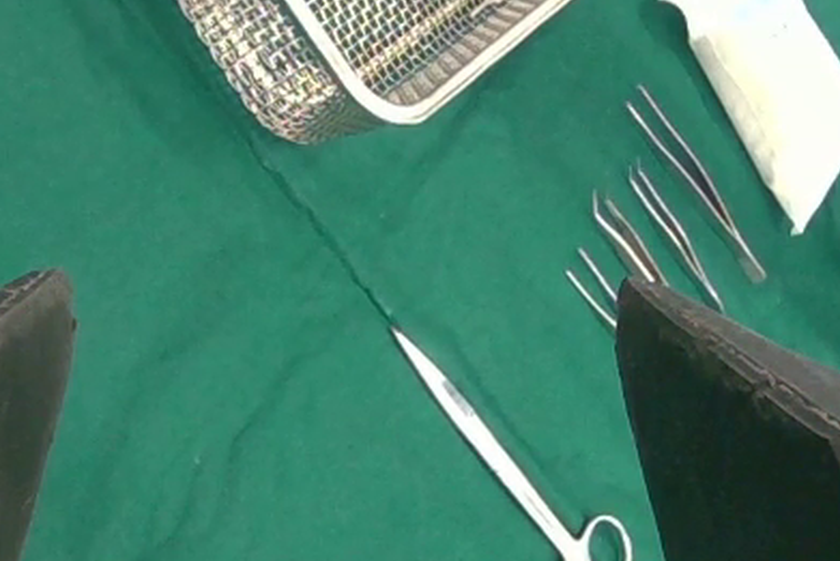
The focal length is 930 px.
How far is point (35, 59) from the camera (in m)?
0.315
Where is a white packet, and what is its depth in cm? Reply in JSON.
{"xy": [763, 52], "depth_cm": 53.3}
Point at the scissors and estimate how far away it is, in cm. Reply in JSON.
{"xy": [574, 547], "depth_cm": 40.0}
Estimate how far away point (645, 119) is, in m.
0.506
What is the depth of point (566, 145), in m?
0.463
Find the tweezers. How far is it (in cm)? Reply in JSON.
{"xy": [688, 166], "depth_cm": 51.7}
